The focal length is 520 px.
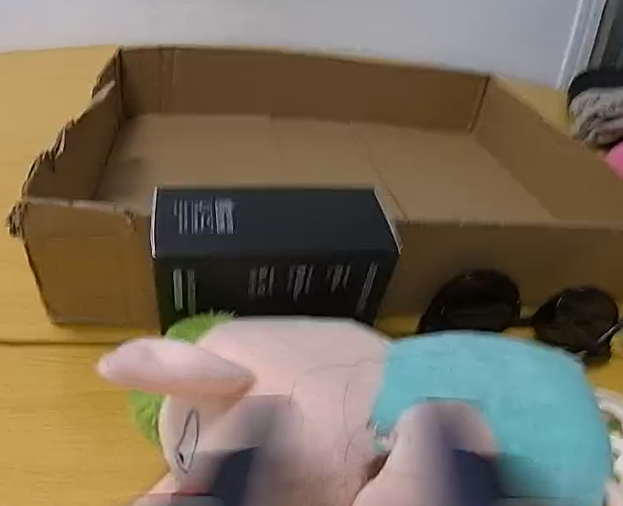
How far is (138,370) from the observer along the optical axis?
0.455 feet

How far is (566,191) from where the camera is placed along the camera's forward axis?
1.360 feet

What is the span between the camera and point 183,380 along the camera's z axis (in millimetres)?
144

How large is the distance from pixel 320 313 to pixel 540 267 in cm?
15.3

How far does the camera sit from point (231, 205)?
21.5 cm

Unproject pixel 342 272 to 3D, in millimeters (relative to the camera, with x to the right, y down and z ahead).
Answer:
(13, 8, 211)

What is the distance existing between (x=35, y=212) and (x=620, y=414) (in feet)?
1.068

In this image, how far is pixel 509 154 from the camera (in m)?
0.495

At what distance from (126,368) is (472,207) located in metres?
0.349

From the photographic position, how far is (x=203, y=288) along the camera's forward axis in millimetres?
203

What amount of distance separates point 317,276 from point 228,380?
7.1cm

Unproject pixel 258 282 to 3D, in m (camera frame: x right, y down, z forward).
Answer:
(-0.021, 0.012, 0.206)

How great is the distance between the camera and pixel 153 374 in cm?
14.0

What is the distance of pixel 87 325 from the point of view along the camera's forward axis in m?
0.273

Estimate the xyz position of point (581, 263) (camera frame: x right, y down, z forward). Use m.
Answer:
(0.173, 0.006, 0.302)

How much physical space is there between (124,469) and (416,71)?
465 mm

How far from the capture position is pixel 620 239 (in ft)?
0.979

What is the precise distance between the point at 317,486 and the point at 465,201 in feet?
1.101
